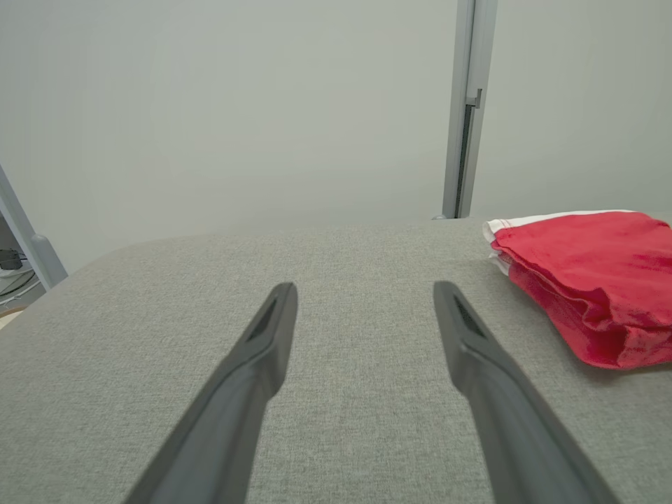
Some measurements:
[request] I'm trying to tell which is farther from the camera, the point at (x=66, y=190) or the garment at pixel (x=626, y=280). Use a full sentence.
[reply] Comparing the garment at pixel (x=626, y=280) and the point at (x=66, y=190), the more distant object is the point at (x=66, y=190).
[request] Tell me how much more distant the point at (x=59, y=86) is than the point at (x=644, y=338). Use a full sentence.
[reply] The point at (x=59, y=86) sits deeper in the scene than the point at (x=644, y=338), by 52.9cm.
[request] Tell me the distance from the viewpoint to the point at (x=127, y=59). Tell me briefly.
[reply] The camera is separated from the point at (x=127, y=59) by 67.7cm.
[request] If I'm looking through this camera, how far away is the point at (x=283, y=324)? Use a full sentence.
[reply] The range from the camera to the point at (x=283, y=324) is 8.9cm.
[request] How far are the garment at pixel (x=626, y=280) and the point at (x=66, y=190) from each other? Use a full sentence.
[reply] Measured point to point, the garment at pixel (x=626, y=280) and the point at (x=66, y=190) are 100.6cm apart.
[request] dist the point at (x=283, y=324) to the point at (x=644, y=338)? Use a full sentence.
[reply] distance from the point at (x=283, y=324) to the point at (x=644, y=338) is roughly 21.6cm
